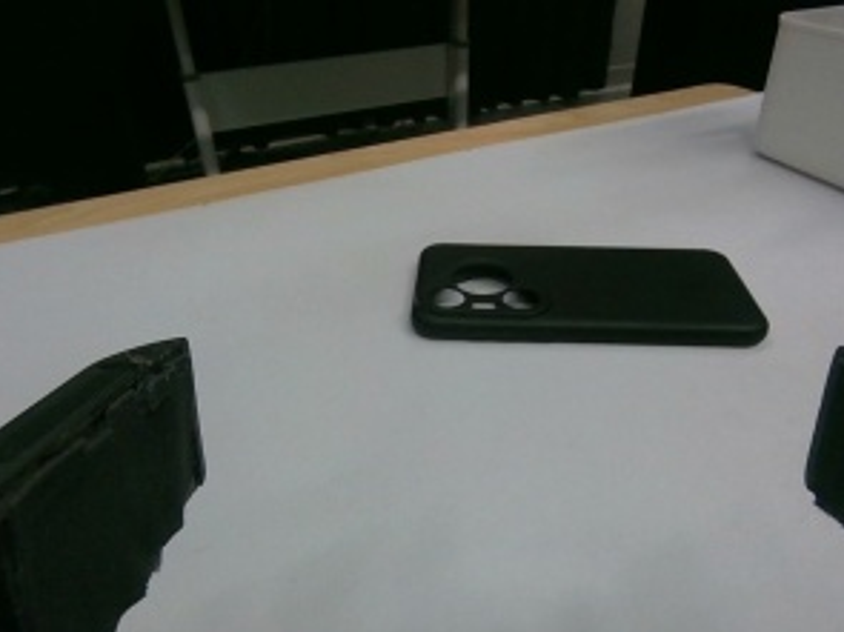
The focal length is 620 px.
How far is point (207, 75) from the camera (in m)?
1.573
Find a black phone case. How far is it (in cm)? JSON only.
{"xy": [499, 293], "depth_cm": 29.6}
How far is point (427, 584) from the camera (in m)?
0.189
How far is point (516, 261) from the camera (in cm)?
32.2
